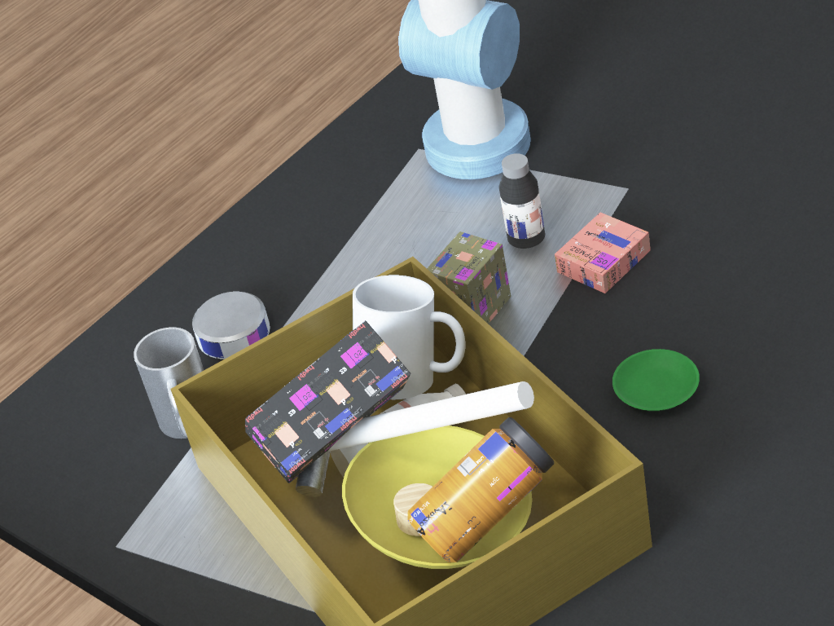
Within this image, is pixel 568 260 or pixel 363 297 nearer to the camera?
pixel 363 297

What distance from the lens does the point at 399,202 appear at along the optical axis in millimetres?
2206

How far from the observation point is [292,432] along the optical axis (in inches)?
67.03

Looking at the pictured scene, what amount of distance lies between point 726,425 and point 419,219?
507 millimetres

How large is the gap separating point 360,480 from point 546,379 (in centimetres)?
20.8

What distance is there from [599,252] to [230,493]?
0.510 meters

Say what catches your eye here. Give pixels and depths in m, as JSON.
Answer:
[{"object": "box", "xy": [474, 273], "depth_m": 1.963}]

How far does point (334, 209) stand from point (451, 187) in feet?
0.483

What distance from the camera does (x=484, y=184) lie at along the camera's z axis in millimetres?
2205

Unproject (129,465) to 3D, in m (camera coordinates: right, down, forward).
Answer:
(-0.312, 0.165, 1.947)

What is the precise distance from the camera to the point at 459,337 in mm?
1847

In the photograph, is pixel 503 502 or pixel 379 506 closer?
pixel 503 502

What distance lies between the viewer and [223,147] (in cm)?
377.2

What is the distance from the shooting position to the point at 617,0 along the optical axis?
245.8 centimetres

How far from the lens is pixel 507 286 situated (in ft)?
6.666

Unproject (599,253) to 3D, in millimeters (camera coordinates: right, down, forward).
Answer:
(206, -68, 2033)

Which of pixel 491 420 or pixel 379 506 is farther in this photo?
pixel 491 420

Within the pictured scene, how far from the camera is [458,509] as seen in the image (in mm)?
1628
